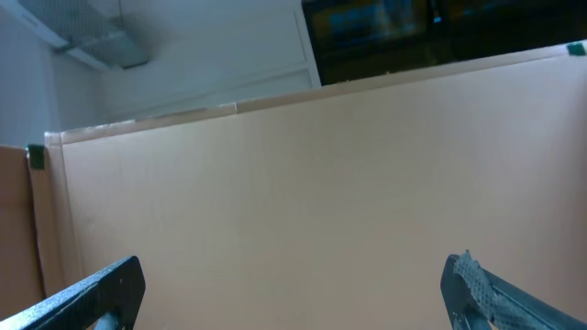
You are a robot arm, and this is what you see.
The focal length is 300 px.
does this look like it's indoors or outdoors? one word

indoors

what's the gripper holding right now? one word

nothing

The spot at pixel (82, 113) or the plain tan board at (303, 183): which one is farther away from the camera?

The spot at pixel (82, 113).

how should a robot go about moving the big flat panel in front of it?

grip it gently by an edge and keep it steady so it doesn't bend or tip over.

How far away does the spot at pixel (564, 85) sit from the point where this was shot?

83.3 cm.

